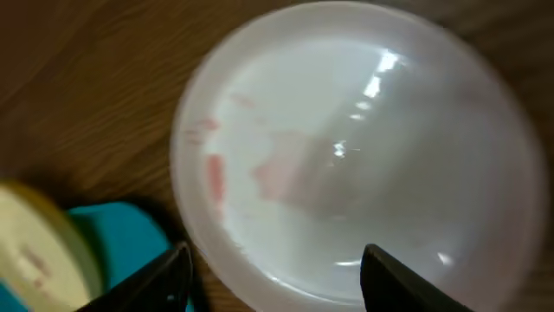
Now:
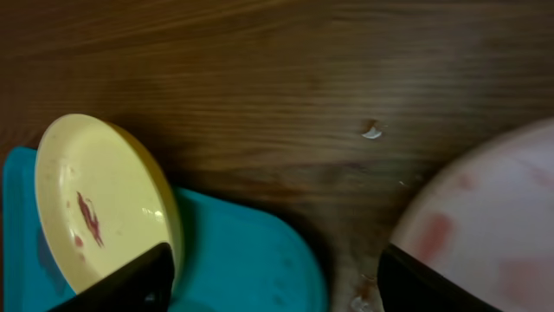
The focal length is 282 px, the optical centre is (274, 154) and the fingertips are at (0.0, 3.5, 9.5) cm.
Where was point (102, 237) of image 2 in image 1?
[48, 270]
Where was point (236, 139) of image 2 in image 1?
[93, 155]
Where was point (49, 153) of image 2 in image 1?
out of view
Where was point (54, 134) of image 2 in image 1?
out of view
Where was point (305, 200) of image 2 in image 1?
[145, 182]
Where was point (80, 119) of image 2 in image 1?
out of view
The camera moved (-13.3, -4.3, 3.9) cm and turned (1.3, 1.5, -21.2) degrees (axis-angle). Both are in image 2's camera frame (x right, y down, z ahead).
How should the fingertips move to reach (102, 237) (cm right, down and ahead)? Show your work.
In image 1: (48, 270)
Lens distortion: small
Without the rotation = (48, 270) rotated by (-1.3, -1.5, 21.2) degrees = (5, 186)
Disparity in x = 5 - 102 = -97 px
Pixels from centre = 5 - 274 = -269 px
Depth = (focal length × move right - pixels from centre × move ahead) / disparity = (282 × (-13.3) - (-269) × 3.9) / (-97) = (-3750.6 - (-1049.1)) / (-97) = -2701.5 / (-97) = 27.9 cm
Right of the camera ≈ -17.3 cm
Down from the camera ≈ 8.3 cm
Offset = (right, down, depth) - fingertips = (-17.3, 8.3, 27.9) - (0.0, 3.5, 9.5) = (-17.3, 4.8, 18.4) cm
Between the fingers? no
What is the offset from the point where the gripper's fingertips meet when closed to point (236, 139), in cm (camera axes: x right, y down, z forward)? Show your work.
In image 1: (93, 155)
Lens distortion: small
Without the rotation = (93, 155) rotated by (-1.3, -1.5, 21.2) degrees = (94, 93)
Disparity in x = 94 - 236 = -142 px
Pixels from centre = 94 - 274 = -180 px
Depth = (focal length × move right - pixels from centre × move ahead) / disparity = (282 × (-13.3) - (-180) × 3.9) / (-142) = (-3750.6 - (-702)) / (-142) = -3048.6 / (-142) = 21.5 cm
Right of the camera = (x - centre x) × depth / focal length = (236 - 274) × 21.5 / 282 = -2.9 cm
Down from the camera = (y - centre y) × depth / focal length = (139 - 154) × 21.5 / 282 = -1.1 cm
Offset = (right, down, depth) - fingertips = (-2.9, -1.1, 21.5) - (0.0, 3.5, 9.5) = (-2.9, -4.6, 12.0) cm
Between the fingers? no
